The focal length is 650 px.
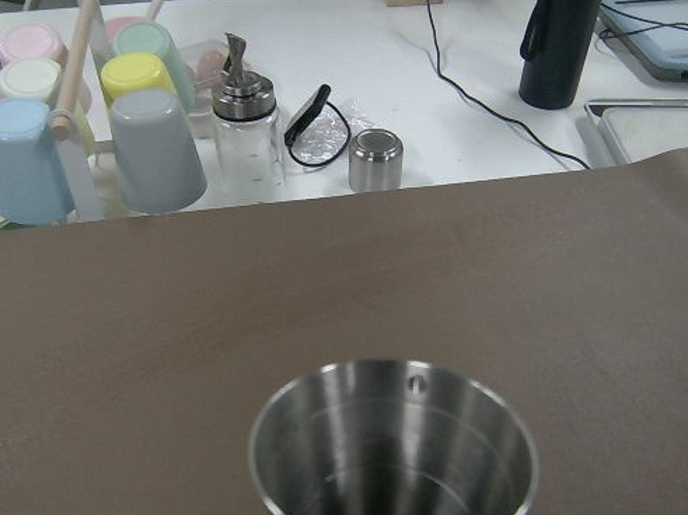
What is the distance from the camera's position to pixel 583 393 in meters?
0.39

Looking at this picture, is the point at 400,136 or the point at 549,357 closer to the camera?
the point at 549,357

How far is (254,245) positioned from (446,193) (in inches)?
6.39

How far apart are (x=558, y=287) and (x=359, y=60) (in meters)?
0.57

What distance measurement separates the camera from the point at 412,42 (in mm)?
963

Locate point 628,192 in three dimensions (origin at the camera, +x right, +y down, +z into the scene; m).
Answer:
(0.230, -0.053, 0.535)

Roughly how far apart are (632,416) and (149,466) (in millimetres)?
276

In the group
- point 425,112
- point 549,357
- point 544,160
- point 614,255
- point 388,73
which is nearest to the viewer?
point 549,357

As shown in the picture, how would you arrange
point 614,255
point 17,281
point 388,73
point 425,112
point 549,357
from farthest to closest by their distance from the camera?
point 388,73 → point 425,112 → point 614,255 → point 17,281 → point 549,357

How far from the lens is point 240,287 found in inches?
17.74

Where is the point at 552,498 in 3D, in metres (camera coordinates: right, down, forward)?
(0.110, 0.127, 0.341)

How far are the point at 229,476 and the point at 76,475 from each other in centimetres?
8.3

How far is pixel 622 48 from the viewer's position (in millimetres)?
948

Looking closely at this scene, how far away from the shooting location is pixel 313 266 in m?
0.47

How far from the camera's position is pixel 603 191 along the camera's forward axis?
53.6cm

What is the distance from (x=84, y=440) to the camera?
0.36 metres

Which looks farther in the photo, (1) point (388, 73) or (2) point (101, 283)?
(1) point (388, 73)

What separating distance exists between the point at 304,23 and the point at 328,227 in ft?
2.01

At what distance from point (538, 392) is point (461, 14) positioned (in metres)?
0.80

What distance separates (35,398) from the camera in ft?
1.25

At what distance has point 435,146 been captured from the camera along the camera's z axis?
769 mm

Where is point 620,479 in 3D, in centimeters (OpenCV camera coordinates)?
(14.8, 12.0, 35.0)

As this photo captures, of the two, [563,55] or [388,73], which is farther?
[388,73]
